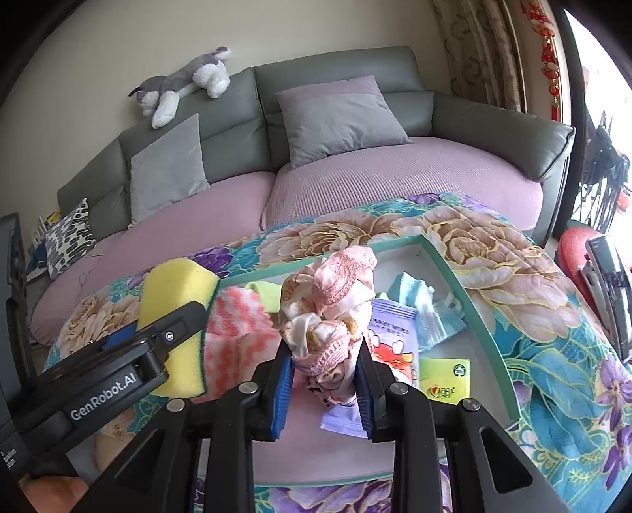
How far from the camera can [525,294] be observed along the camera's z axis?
0.609 feet

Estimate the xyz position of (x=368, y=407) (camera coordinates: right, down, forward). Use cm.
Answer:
(1.7, 4.4, 7.4)

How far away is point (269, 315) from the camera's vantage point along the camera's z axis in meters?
0.211

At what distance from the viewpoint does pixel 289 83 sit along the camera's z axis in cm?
77.8

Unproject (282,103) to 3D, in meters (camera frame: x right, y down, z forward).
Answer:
(-0.143, -0.662, 0.733)

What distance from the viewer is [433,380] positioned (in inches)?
6.05

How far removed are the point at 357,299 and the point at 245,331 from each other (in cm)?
12.7

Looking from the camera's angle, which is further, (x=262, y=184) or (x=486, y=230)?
(x=262, y=184)

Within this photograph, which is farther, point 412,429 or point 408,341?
point 408,341

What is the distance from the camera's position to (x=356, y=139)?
67.3 centimetres

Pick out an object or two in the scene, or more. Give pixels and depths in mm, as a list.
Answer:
- floral-covered bench (513, 276): 209 mm
- wipes packet (389, 335): 154 mm
- teal-rimmed tray (484, 349): 164 mm
- bunched pink-and-cream cloth (330, 315): 107 mm

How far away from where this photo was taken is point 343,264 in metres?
0.112

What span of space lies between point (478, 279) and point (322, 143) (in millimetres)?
643

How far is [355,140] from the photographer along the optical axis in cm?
67.4

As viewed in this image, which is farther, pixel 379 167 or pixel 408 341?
pixel 379 167

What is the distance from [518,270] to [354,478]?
0.266 meters

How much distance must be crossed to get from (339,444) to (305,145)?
767 millimetres

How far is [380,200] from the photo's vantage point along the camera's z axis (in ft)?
1.447
